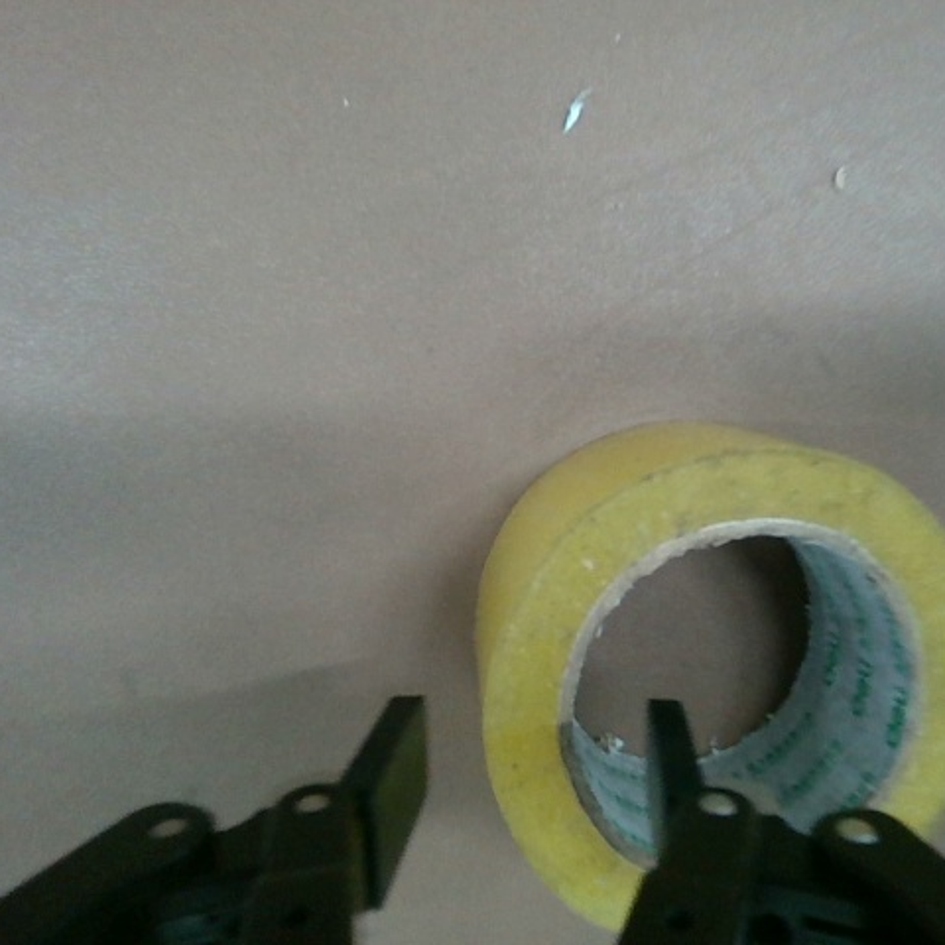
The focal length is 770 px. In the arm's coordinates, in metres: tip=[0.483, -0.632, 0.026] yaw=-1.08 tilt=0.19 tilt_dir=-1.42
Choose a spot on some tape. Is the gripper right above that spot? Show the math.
Tape: at (879, 719)
Where the gripper would land: (533, 769)
Offset right in the picture ~ 0.074 m
Offset up in the picture ~ 0.008 m
Picture right, in the arm's axes = (cos(yaw), sin(yaw)) = (cos(-1.08), sin(-1.08)) = (0.471, -0.882)
Picture up, in the arm's axes = (-sin(yaw), cos(yaw)) = (0.882, 0.471)
Move = offset right * picture right + offset up * picture up = 0.074 * (0.471, -0.882) + 0.008 * (0.882, 0.471) = (0.042, -0.061) m
Target = tip + move = (0.483, -0.632) + (0.042, -0.061) = (0.525, -0.693) m
Length of the move = sqrt(0.042**2 + (-0.061)**2) = 0.074 m
Lined up (within 0.02 m)? 0.074 >= 0.02, so no
